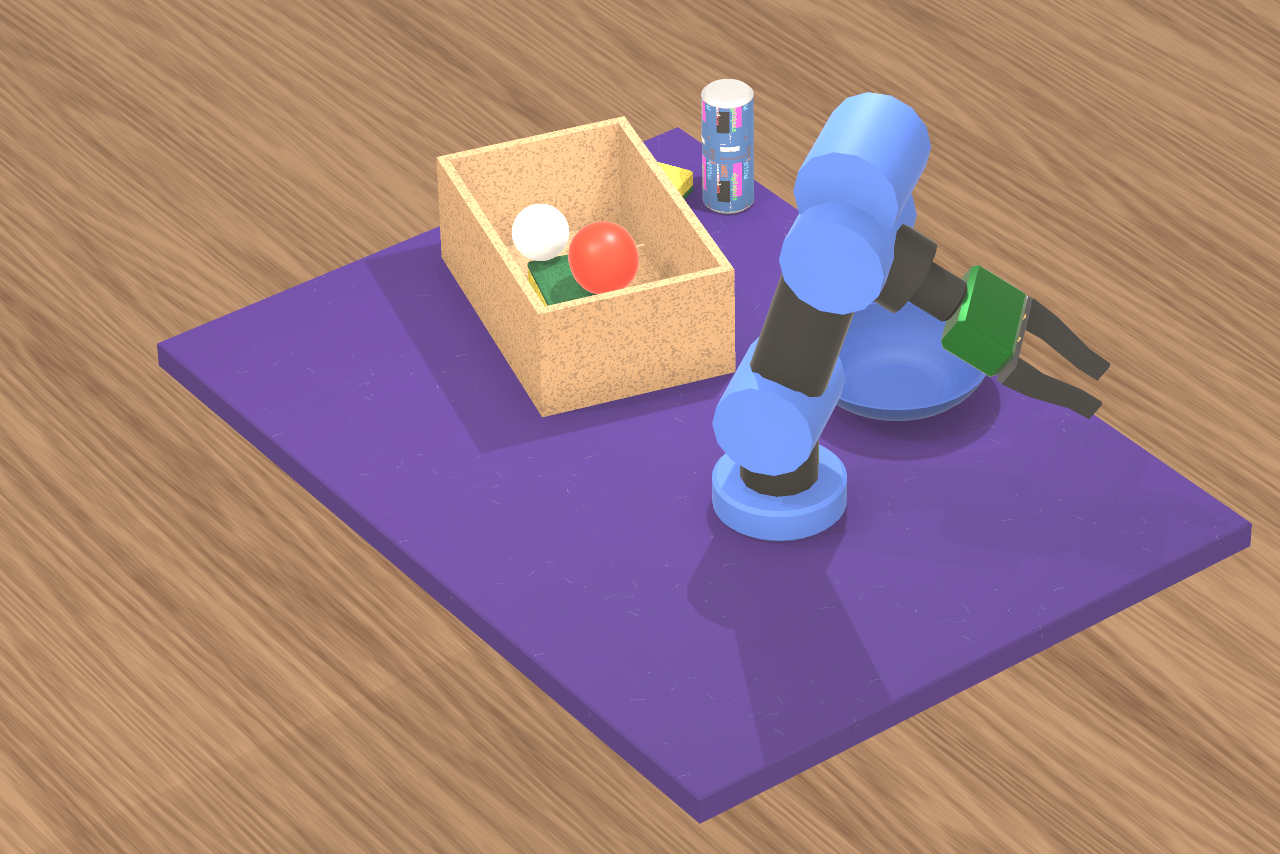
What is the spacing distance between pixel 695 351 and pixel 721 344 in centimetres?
2.7

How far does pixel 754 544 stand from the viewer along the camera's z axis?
4385 mm

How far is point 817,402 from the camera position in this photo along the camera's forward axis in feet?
14.199

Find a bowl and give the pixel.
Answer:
(901, 366)

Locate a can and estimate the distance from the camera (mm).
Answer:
[727, 146], 4788 mm

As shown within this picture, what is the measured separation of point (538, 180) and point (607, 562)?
0.549m

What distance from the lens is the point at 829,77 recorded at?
6.705 meters

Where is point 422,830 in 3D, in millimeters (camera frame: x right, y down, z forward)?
(-248, 460, 5394)

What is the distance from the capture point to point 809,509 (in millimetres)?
4372

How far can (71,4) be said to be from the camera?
691.0 cm

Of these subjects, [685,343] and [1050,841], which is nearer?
[685,343]

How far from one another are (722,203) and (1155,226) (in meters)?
1.666

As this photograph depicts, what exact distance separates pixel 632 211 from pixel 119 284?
1.677m

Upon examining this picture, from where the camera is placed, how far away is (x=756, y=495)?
4.388 meters

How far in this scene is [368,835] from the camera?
5.389 meters

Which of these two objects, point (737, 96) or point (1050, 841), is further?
point (1050, 841)

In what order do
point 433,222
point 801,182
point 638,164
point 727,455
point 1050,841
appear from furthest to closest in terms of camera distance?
point 433,222 → point 1050,841 → point 638,164 → point 727,455 → point 801,182

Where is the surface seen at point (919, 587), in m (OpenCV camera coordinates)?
(0.255, 0.147, 4.328)

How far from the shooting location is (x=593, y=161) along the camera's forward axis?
4.775 m
